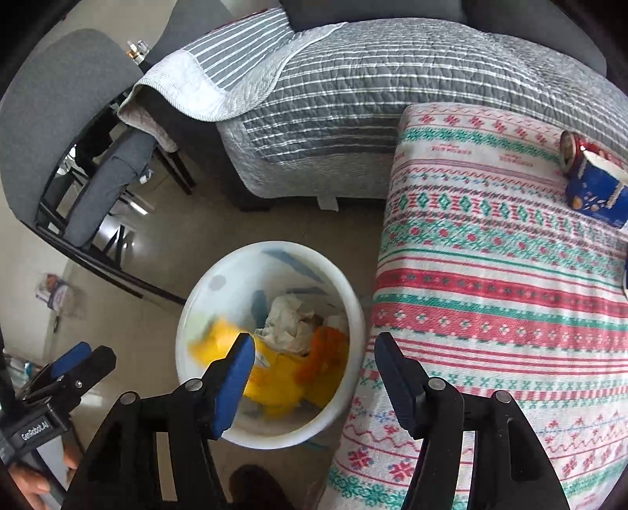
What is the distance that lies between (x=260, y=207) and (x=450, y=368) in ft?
2.203

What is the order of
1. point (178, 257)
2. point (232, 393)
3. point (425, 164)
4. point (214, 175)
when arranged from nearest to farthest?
point (232, 393)
point (425, 164)
point (214, 175)
point (178, 257)

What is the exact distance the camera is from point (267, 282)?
0.282 metres

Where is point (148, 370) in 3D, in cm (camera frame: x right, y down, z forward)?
(-55.8, 31.9, 62.5)

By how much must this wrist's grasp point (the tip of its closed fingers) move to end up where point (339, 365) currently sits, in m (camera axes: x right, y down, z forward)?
(0.026, 0.067, 0.135)

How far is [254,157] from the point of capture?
0.416 metres

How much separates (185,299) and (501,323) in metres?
0.772

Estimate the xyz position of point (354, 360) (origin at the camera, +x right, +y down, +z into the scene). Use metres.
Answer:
(0.027, 0.059, 0.160)

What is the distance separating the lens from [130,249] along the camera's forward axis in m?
1.010

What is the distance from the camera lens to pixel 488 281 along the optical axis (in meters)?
0.132

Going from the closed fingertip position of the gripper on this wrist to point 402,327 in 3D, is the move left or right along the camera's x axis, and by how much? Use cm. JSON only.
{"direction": "right", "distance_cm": 5.4}

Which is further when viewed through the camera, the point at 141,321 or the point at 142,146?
the point at 141,321

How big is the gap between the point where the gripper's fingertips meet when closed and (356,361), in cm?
4.7

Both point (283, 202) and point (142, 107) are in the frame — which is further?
point (283, 202)

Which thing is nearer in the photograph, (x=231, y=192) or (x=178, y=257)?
(x=231, y=192)

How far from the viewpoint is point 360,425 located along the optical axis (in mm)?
129

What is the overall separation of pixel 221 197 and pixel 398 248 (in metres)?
0.829

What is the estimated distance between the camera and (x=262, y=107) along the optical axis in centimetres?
31.9

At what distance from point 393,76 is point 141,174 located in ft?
1.801

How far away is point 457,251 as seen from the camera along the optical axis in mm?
148

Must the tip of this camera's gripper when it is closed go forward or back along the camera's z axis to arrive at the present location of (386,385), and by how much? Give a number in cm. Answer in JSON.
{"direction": "back", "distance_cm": 3.7}

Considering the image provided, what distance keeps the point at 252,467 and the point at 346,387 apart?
1.493ft

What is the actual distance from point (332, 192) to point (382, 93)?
0.240 meters

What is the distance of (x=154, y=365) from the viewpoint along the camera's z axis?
0.625 m

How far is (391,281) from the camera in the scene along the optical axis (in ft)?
0.538

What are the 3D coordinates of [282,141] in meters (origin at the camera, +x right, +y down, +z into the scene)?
(-0.056, -0.231, 0.368)

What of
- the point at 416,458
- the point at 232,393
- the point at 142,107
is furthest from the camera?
the point at 142,107
